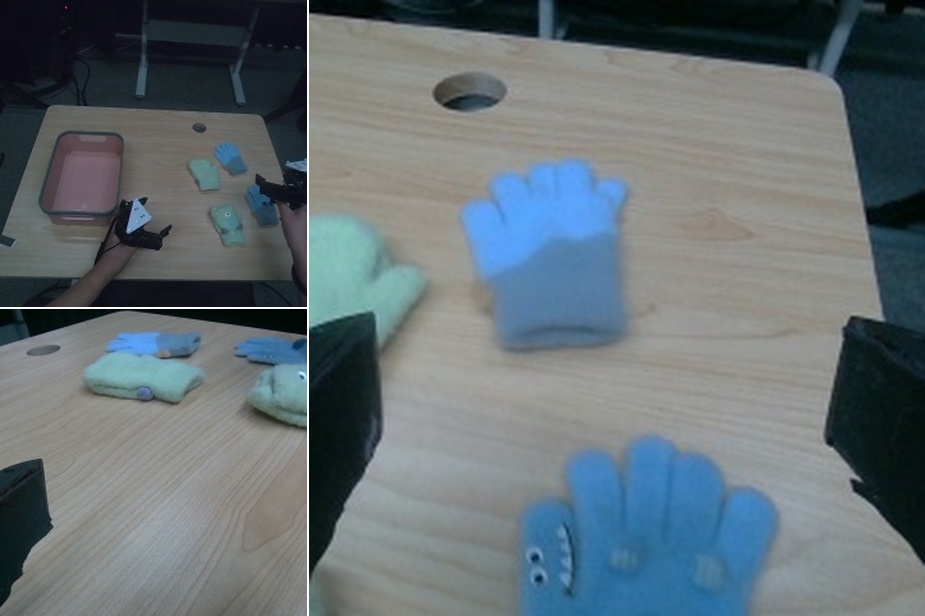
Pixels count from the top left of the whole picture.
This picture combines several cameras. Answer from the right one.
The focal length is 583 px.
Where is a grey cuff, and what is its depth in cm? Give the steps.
Location: (548, 252)
Edges: (495, 302), (620, 287)
Size in pixels = sqrt((620 - 495)**2 + (302 - 287)**2) = 126 px
Real size ~ 5.6 cm
Distance from the camera = focal length * real size / size in pixels = 583 * 5.6 / 126 = 25.9 cm
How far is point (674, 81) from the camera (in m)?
0.403
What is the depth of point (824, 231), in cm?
30.9
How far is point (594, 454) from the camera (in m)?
0.221
